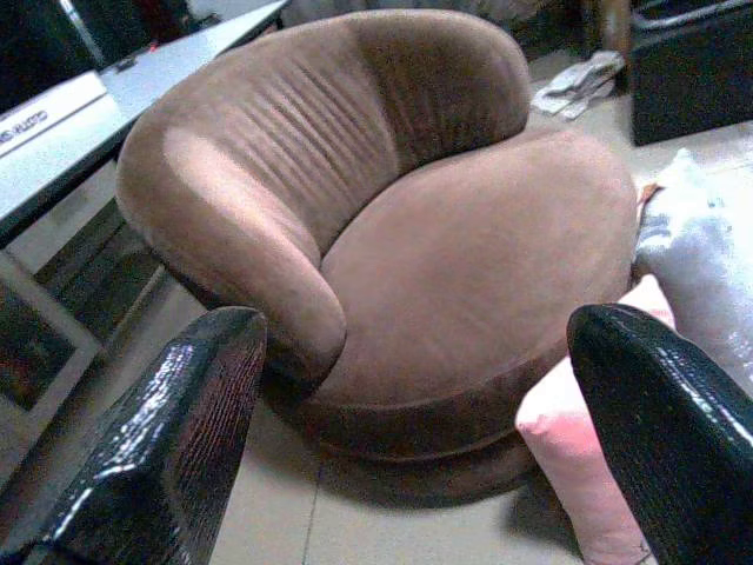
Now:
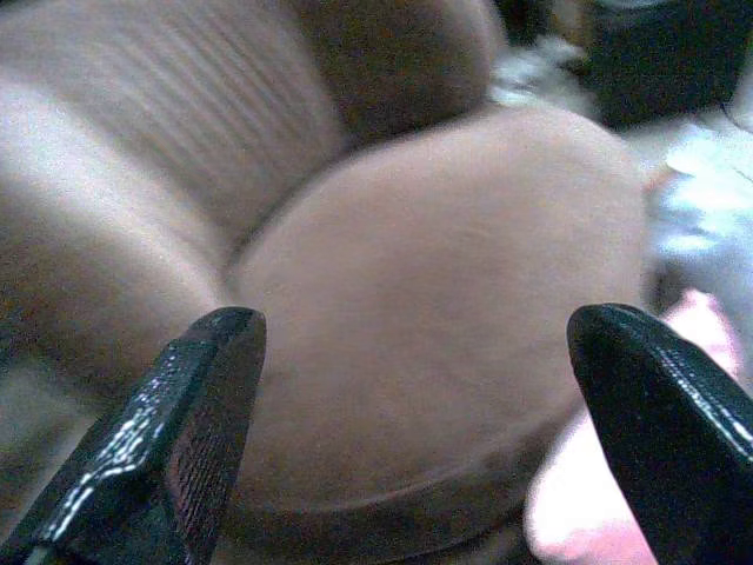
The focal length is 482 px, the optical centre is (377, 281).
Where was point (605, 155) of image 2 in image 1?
[604, 175]
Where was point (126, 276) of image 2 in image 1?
[271, 258]
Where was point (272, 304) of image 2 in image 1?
[352, 283]
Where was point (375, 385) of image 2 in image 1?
[422, 333]
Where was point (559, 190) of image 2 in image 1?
[562, 202]
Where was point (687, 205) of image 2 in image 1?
[663, 213]
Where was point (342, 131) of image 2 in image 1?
[405, 155]
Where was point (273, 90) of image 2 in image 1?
[353, 126]
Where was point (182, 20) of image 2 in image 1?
[291, 80]
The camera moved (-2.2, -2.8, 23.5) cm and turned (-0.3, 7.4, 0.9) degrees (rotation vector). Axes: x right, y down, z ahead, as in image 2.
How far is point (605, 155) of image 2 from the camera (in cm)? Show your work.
Same point in image 1: (604, 175)
Lens distortion: small
Without the rotation = (604, 175) rotated by (0.3, -7.4, -0.9) degrees = (531, 175)
Shift in x = 531 − 605 = -74 px
Pixels from centre = 531 − 377 = 154 px
Depth = (focal length × move right − pixels from centre × move ahead) / shift = (482 × (-2.2) − 154 × 23.5) / (-74) = (-1060.4 − 3619) / (-74) = -4679.4 / (-74) = 63.2 cm
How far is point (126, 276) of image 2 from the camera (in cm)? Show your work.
Same point in image 1: (271, 258)
Lens distortion: small
Without the rotation = (271, 258) rotated by (0.3, -7.4, -0.9) degrees = (203, 257)
Shift in x = 203 − 126 = 77 px
Pixels from centre = 203 − 377 = -174 px
Depth = (focal length × move right − pixels from centre × move ahead) / shift = (482 × (-2.2) − (-174) × 23.5) / 77 = (-1060.4 − (-4089)) / 77 = 3028.6 / 77 = 39.3 cm
